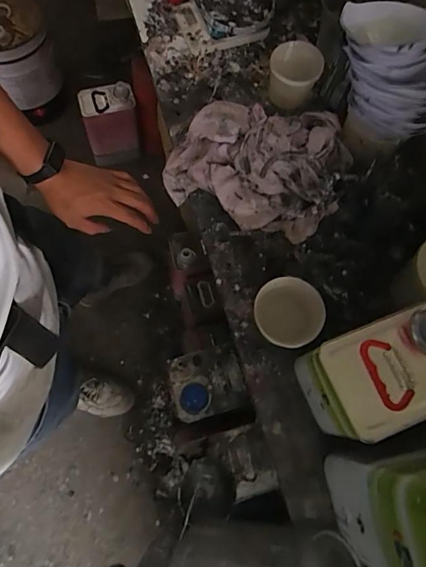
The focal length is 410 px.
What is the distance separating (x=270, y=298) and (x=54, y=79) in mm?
1095

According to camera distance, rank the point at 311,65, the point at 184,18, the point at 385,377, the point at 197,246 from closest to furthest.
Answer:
the point at 385,377 → the point at 311,65 → the point at 184,18 → the point at 197,246

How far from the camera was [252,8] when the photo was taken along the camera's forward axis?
764 mm

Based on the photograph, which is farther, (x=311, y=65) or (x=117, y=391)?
(x=117, y=391)

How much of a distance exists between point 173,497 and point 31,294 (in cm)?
96.5

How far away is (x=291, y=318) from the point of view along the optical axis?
56.8 centimetres

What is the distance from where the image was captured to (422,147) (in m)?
0.673

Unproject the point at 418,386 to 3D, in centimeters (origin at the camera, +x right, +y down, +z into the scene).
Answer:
(23.0, 11.1, 49.6)

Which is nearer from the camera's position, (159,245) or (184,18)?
(184,18)

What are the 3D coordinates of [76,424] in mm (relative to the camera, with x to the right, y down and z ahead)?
(-392, 393, 1229)

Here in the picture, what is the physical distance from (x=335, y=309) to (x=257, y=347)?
5.41 inches

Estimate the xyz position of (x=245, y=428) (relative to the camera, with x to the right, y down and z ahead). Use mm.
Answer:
(55, 245, 762)

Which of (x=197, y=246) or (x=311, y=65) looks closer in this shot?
(x=311, y=65)

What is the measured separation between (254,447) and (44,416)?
37.1 centimetres

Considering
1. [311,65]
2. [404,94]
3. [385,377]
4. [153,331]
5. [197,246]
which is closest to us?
[385,377]

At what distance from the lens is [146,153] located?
1.372 meters

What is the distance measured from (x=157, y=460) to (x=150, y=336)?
0.341 metres

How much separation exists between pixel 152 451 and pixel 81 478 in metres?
0.201

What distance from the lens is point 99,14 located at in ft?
4.976

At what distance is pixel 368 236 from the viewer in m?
0.695

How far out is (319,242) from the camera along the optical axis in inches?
27.27

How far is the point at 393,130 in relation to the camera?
0.586 m

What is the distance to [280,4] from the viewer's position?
0.826m
